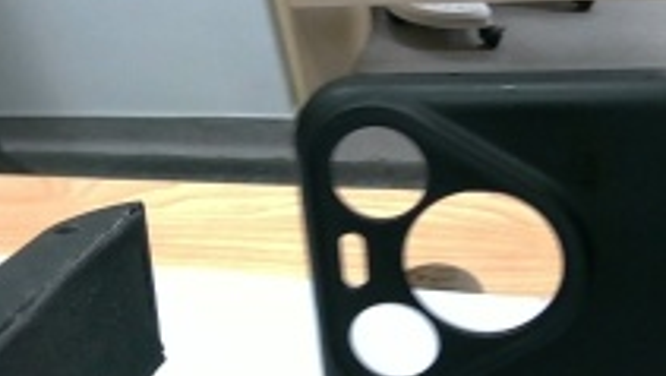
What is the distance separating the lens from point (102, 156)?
170.0 centimetres

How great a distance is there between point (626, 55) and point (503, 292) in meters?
1.615

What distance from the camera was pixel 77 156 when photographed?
1.718 metres

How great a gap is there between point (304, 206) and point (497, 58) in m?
1.754

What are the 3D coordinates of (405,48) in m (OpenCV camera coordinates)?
(0.207, -0.387, 1.902)

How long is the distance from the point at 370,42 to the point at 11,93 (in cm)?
93.2

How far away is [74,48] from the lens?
63.15 inches

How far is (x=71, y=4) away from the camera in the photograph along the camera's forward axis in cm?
153.6

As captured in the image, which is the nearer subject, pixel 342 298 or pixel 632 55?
pixel 342 298

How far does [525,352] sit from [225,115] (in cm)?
151.6

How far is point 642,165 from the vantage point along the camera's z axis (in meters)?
0.109

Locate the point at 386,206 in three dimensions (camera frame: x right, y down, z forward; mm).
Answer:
(31, 10, 380)

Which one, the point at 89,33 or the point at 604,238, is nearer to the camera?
the point at 604,238

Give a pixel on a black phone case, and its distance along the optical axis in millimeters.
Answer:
(519, 330), 125 millimeters

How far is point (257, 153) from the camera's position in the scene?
5.272 feet

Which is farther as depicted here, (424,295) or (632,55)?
(632,55)

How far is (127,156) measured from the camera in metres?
1.681

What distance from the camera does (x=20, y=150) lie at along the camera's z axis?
1.779 m
